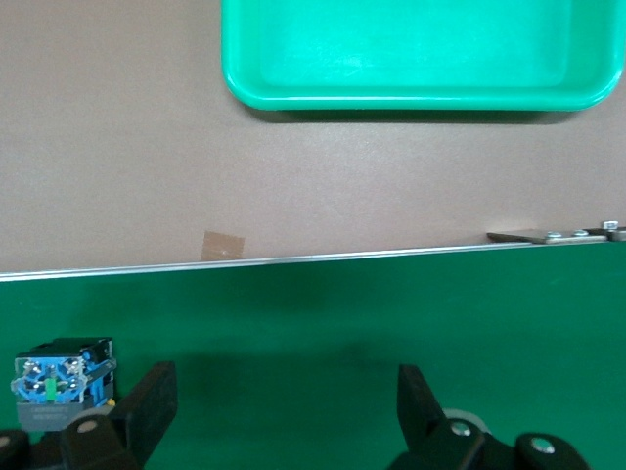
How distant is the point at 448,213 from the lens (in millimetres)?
269

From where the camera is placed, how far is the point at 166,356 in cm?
21.0

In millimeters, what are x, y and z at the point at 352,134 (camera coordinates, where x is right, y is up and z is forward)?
(26, 72, 266)

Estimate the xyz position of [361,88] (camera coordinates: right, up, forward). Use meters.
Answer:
(0.031, 0.100, 0.255)

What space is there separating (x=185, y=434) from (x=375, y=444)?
0.351 ft

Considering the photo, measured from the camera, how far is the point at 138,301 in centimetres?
20.7

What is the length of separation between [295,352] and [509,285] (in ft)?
0.396

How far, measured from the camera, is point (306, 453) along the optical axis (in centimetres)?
21.1

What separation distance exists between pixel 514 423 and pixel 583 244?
0.105 m

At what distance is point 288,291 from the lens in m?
0.205

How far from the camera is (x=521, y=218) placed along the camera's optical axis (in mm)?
268

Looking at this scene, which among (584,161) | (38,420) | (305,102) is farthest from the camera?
(584,161)

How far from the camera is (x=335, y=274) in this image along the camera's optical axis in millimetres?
204

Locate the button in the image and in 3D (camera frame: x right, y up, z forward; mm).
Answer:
(59,382), at (-128, -73, 187)

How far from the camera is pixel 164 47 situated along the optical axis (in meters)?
0.264

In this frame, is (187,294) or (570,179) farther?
(570,179)

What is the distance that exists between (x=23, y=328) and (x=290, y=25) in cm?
25.0

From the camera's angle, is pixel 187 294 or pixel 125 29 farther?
pixel 125 29
